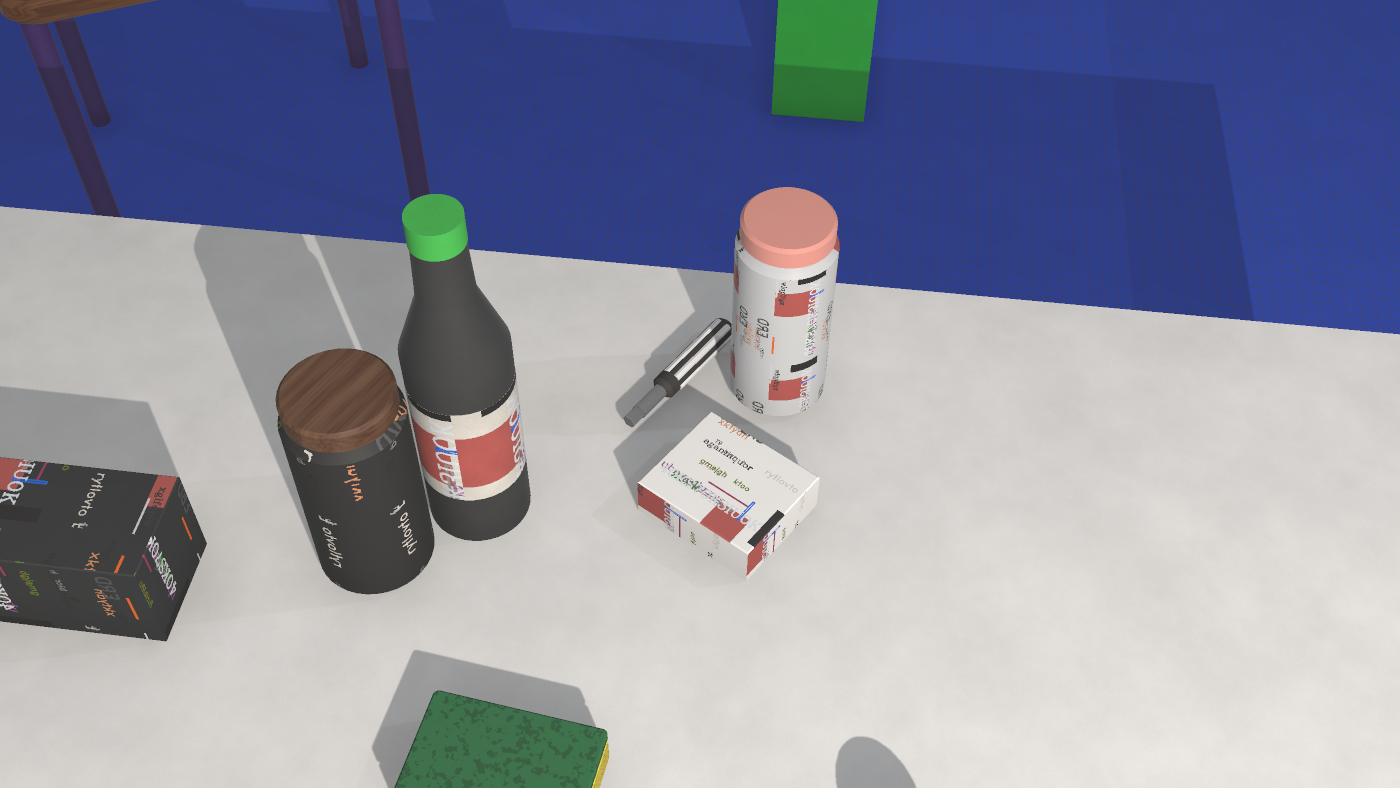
Of the two, point 843,305 and the jar @ 783,300, which one is farther back?
[1] the jar @ 783,300 [2] point 843,305
-> 2
What distance is the bottle @ 460,381 from the camera at?
[1] 185.6 centimeters [2] 120.3 centimeters [3] 50.6 centimeters [4] 78.0 centimeters
-> 4
Range to the screwdriver @ 683,367?
[1] 55.5 centimeters [2] 32.2 centimeters [3] 95.4 centimeters
-> 3
What's the distance to the box @ 728,494 from the camera position?
[1] 151.8 centimeters [2] 87.5 centimeters
-> 2
How far does point 286,497 lie from the point of view of this shot?
[1] 20.2 centimeters [2] 191.3 centimeters [3] 90.5 centimeters [4] 42.8 centimeters
-> 3
what is distance between point 1259,338 and the screwdriver @ 683,367
[1] 19.9 centimeters [2] 38.3 centimeters
-> 2
Depth estimate for point 923,615, please.
[1] 85.6 centimeters [2] 121.6 centimeters [3] 60.3 centimeters
-> 1
Does point 344,585 sit beyond the 40 centimeters mark from the camera?
[1] Yes [2] No
-> 1
